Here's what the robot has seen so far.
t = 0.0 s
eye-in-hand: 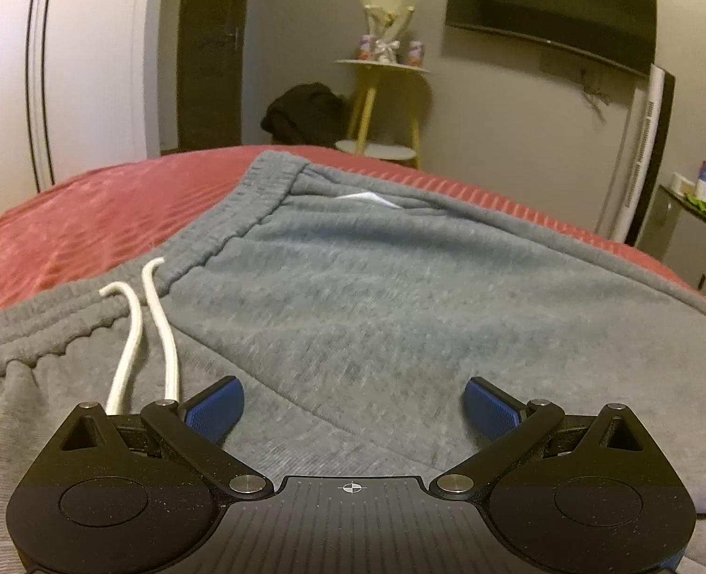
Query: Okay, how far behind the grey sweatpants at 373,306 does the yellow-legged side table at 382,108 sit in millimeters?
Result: 1506 mm
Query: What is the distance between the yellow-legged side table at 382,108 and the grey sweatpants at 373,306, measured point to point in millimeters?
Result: 1786 mm
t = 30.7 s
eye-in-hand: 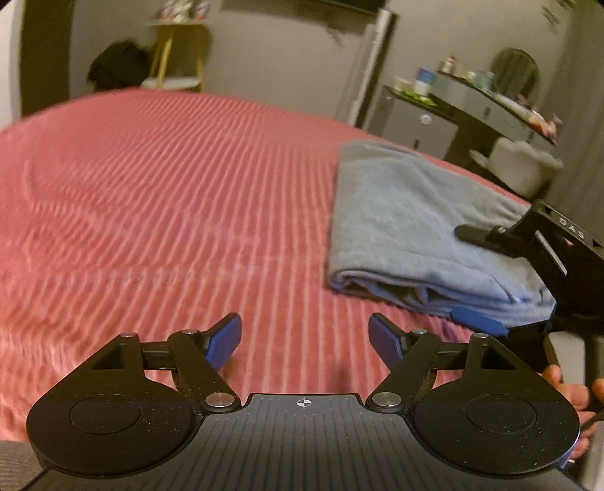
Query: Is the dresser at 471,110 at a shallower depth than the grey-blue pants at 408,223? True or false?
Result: false
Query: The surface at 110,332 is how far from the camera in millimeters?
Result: 160 mm
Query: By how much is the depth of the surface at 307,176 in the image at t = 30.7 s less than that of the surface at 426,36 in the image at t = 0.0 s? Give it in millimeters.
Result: 1026 mm
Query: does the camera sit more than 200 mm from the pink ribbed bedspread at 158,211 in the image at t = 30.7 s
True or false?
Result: true
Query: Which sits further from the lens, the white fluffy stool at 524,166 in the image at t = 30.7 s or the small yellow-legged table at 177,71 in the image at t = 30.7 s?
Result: the small yellow-legged table
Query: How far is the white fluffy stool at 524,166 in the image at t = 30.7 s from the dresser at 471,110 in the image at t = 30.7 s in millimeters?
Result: 422 mm
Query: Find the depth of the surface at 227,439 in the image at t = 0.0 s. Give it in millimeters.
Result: 117 mm
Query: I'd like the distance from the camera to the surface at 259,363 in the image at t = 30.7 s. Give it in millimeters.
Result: 183 mm
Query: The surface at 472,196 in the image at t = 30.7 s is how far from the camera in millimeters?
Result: 374 mm
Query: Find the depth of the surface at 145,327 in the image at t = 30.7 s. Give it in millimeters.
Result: 176 mm
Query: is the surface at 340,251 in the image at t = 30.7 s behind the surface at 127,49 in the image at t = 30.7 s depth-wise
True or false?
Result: false
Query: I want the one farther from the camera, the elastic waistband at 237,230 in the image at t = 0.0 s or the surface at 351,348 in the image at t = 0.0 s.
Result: the elastic waistband at 237,230 in the image at t = 0.0 s
